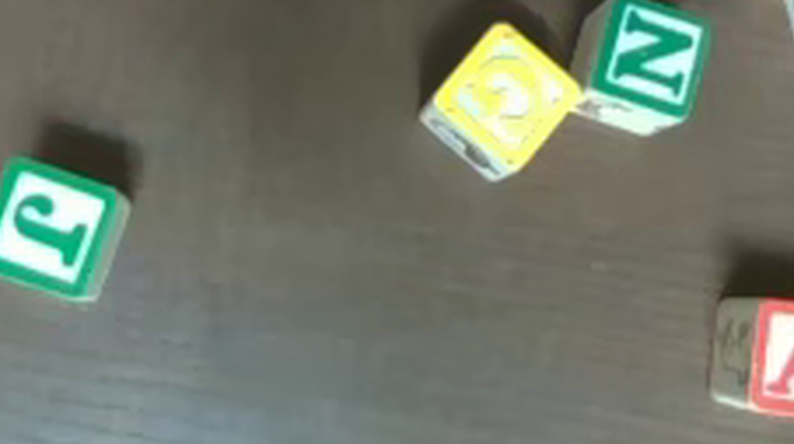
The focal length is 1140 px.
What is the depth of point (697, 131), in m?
0.340
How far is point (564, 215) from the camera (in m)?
0.334
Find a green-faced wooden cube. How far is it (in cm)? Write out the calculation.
Pixel: (61, 215)
Edge pixels: (33, 285), (71, 176)
Span in pixels = √((71 - 33)² + (285 - 176)²) = 115 px
Physical span ≈ 2.9 cm
Depth = focal length · physical span / span in pixels = 1140 · 2.9 / 115 = 28.7 cm
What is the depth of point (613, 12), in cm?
31.0
